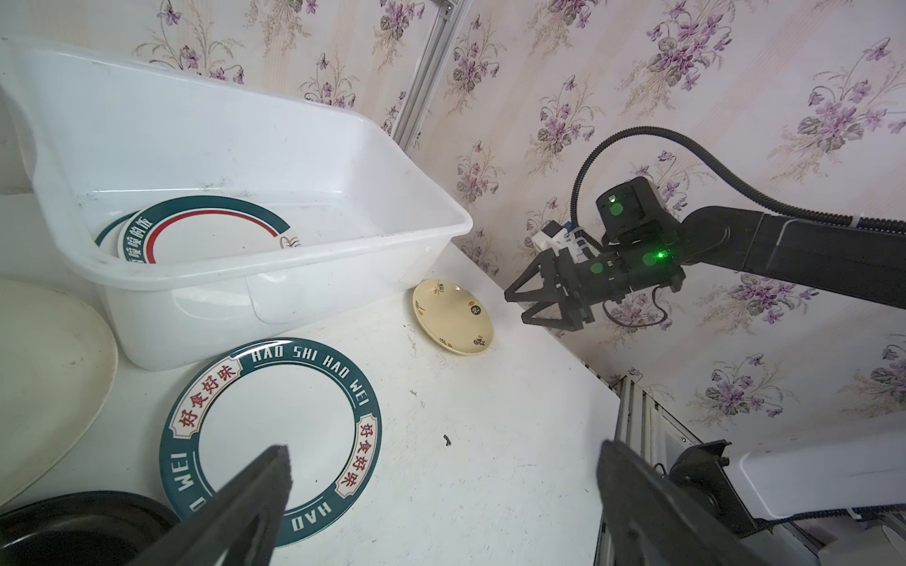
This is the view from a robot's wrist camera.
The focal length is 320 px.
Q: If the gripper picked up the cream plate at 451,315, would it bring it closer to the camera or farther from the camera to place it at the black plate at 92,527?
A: closer
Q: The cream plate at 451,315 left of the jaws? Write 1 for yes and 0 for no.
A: 0
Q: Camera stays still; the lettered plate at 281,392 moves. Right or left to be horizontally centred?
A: right
